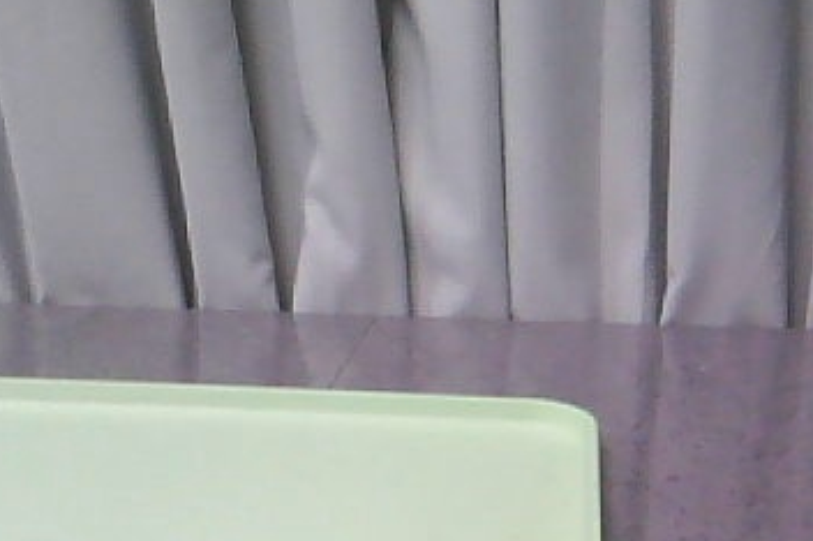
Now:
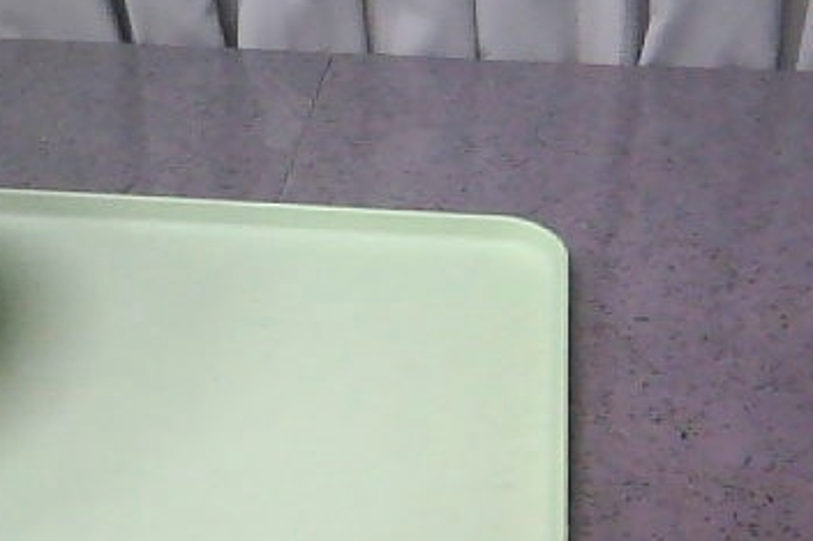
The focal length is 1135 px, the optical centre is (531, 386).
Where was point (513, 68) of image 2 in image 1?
[543, 326]
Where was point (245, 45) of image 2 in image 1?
[299, 309]
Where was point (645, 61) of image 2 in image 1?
[665, 320]
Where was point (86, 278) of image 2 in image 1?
[134, 441]
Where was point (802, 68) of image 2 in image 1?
[812, 326]
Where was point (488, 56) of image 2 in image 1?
[520, 318]
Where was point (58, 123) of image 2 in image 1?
[122, 351]
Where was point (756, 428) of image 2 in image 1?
out of view
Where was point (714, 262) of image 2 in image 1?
[740, 443]
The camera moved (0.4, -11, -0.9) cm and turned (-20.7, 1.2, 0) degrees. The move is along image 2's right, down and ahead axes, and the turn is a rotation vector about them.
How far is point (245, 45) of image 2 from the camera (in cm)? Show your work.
Same point in image 1: (299, 309)
Lens distortion: small
With the camera's turn undone = (299, 309) rotated by (20.7, -1.2, 0) degrees = (250, -135)
Disparity in y = -135 − 45 = -180 px
Pixels from centre = -135 − 386 = -521 px
Depth = (focal length × move down − pixels from centre × move ahead) ÷ disparity = (1135 × (-11) − (-521) × (-0.9)) ÷ (-180) = (-12485 − 468.9) ÷ (-180) = -12953.9 ÷ (-180) = 72.0 cm
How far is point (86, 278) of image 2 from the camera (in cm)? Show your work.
Same point in image 1: (134, 441)
Lens distortion: small
With the camera's turn undone = (134, 441) rotated by (20.7, -1.2, 0) degrees = (86, 18)
Disparity in y = 18 − 278 = -260 px
Pixels from centre = 18 − 386 = -368 px
Depth = (focal length × move down − pixels from centre × move ahead) ÷ disparity = (1135 × (-11) − (-368) × (-0.9)) ÷ (-260) = (-12485 − 331.2) ÷ (-260) = -12816.2 ÷ (-260) = 49.3 cm
